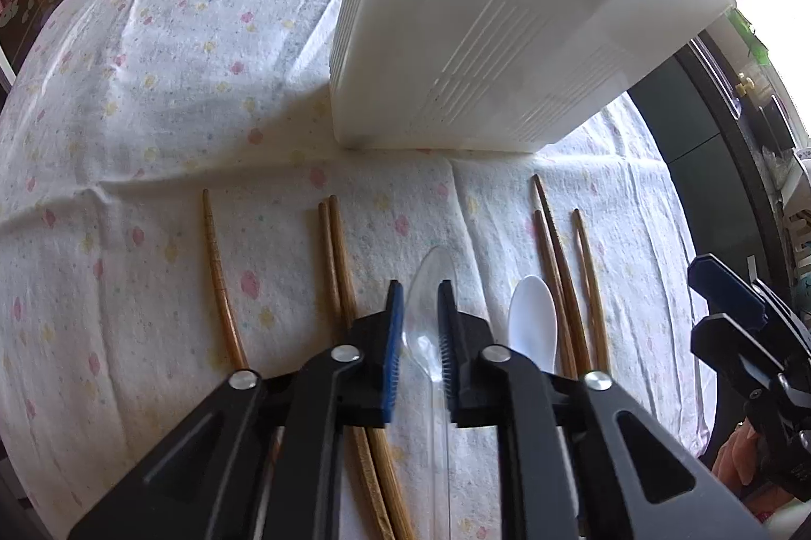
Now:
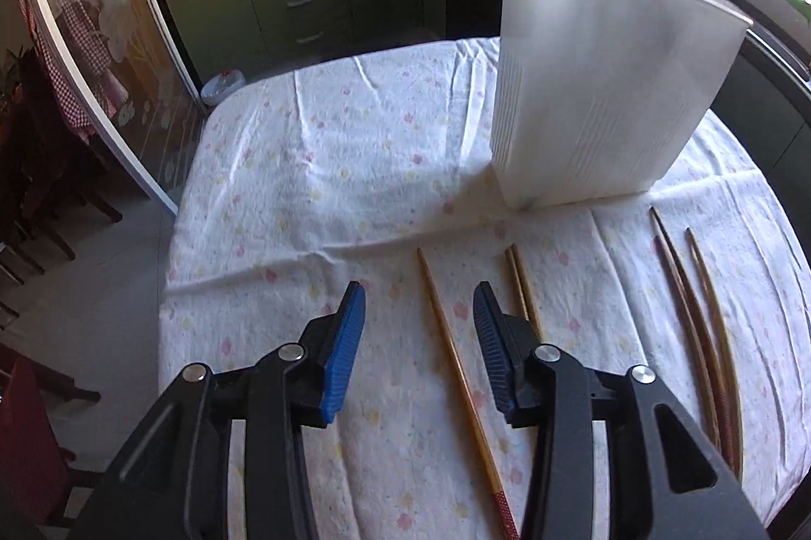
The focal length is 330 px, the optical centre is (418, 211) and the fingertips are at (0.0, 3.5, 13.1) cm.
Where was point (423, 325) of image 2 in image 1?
[202, 299]
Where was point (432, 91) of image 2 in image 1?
out of view
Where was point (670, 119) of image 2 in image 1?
[588, 73]
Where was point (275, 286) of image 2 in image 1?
[54, 233]
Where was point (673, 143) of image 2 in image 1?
[583, 105]
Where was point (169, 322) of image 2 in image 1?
out of view
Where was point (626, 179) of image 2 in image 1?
[508, 134]
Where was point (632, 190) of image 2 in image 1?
[513, 148]
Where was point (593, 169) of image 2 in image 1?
[464, 110]
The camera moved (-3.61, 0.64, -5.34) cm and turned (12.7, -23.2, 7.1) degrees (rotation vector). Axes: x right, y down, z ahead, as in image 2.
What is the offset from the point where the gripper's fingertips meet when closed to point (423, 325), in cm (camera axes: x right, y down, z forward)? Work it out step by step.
Match in image 1: (202, 299)
Lens distortion: too large to triangulate
Depth ~ 17.4 cm
Right of the camera ~ 0.3 cm
Down from the camera ~ 6.3 cm
From the fingertips = (right, down, depth) - fingertips = (0.3, 6.3, 17.4) - (0.0, 3.5, 13.1) = (0.3, 2.8, 4.3) cm
Between the fingers? no
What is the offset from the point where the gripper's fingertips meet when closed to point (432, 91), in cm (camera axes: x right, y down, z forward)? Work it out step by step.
Match in image 1: out of view, so can't triangulate
Depth ~ 29.2 cm
Right of the camera ~ 1.3 cm
Down from the camera ~ -11.1 cm
From the fingertips = (right, down, depth) - fingertips = (1.3, -11.1, 29.2) - (0.0, 3.5, 13.1) = (1.3, -14.6, 16.1) cm
Between the fingers? no
